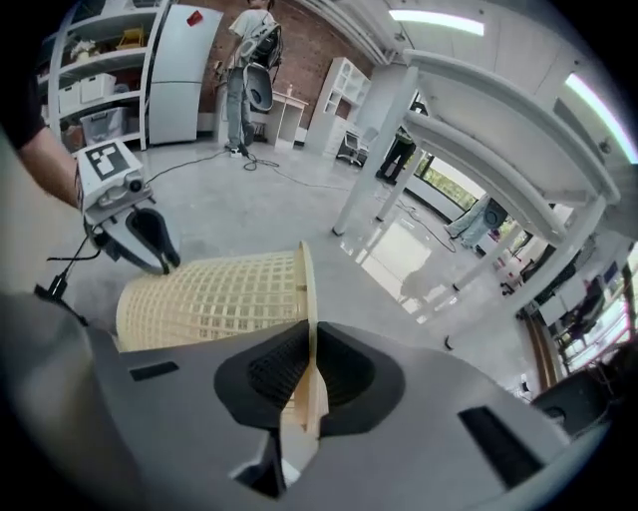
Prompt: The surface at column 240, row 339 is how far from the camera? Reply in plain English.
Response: Around 0.066 m.

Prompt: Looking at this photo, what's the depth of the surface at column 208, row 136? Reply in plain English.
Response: 1.597 m, roughly.

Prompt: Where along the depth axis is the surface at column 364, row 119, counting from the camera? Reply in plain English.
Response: That's 2.791 m.

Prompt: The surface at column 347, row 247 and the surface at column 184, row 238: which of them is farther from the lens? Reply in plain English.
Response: It would be the surface at column 347, row 247.

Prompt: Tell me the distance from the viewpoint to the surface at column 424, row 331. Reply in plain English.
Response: 0.450 m from the camera.

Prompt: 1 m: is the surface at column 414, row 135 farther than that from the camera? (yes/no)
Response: No

